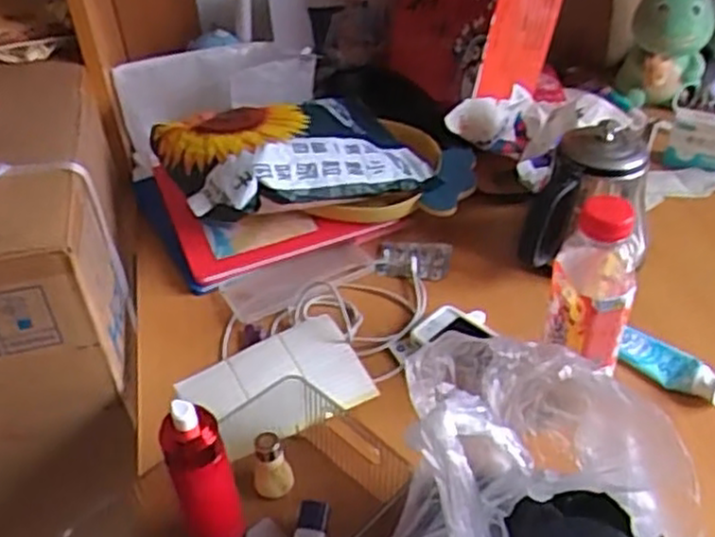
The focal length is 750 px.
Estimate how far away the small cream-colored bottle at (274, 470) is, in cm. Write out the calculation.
Edges: (273, 433), (273, 499)
True span ≈ 5.5 cm
Apparent span = 499 - 433 = 66 px
Distance from the camera = focal length · true span / apparent span = 750 · 5.5 / 66 = 62.5 cm
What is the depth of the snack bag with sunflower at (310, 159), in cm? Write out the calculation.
Edges: (151, 132), (434, 175)
True span ≈ 33.0 cm
Apparent span = √((434 - 151)² + (175 - 132)²) = 286 px
Distance from the camera = focal length · true span / apparent span = 750 · 33.0 / 286 = 86.5 cm
